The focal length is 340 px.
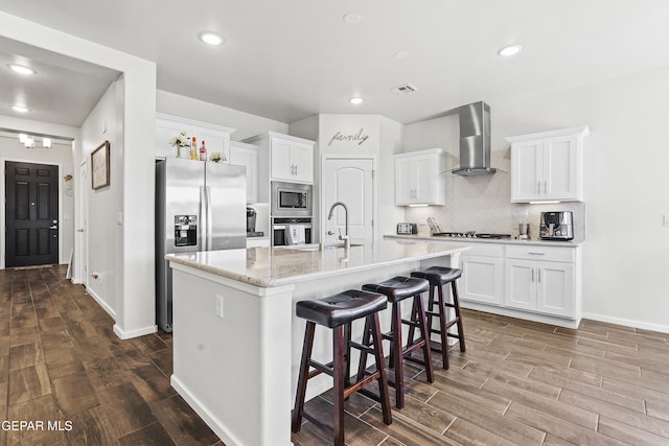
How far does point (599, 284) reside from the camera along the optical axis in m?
3.83

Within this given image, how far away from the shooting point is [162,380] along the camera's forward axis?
234cm

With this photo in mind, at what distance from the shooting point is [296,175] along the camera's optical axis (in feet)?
16.0

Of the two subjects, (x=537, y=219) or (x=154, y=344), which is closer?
(x=154, y=344)

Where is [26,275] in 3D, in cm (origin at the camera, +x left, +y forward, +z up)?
(564, 618, -96)

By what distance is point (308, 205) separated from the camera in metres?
5.10

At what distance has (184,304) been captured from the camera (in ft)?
6.80

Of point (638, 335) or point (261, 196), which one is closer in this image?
point (638, 335)

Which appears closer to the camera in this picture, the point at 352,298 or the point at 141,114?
the point at 352,298

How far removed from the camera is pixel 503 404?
2.08 metres

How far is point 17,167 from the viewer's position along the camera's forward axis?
22.4 feet

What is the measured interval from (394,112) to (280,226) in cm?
234

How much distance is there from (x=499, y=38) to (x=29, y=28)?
149 inches

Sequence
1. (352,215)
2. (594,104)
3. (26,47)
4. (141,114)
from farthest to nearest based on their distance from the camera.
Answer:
(352,215)
(594,104)
(141,114)
(26,47)

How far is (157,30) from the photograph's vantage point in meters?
2.76

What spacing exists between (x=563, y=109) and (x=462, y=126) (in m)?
1.16

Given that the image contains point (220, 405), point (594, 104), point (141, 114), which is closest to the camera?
point (220, 405)

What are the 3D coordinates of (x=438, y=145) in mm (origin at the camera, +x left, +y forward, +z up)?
(-1597, 5176, 1188)

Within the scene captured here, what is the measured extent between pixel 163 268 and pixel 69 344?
3.18 ft

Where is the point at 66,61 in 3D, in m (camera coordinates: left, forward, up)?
(2.31, 2.90, 1.39)

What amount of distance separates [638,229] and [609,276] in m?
0.58

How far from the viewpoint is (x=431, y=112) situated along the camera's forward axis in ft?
16.2

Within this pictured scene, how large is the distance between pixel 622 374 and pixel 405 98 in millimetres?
3545
